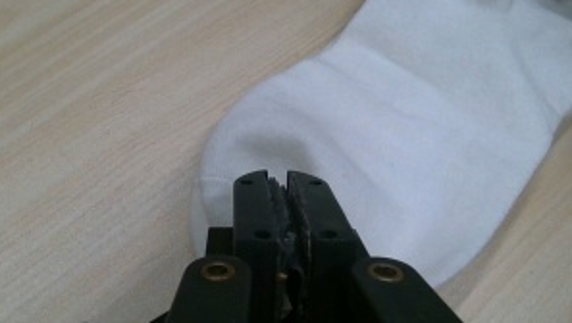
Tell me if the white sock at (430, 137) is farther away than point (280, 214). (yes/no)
Yes
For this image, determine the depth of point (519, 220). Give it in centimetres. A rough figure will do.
14 cm
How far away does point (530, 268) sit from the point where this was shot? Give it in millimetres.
138 mm
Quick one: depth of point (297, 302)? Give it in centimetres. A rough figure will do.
8 cm
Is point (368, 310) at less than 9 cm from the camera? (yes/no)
Yes
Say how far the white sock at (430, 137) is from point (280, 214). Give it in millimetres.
73 mm
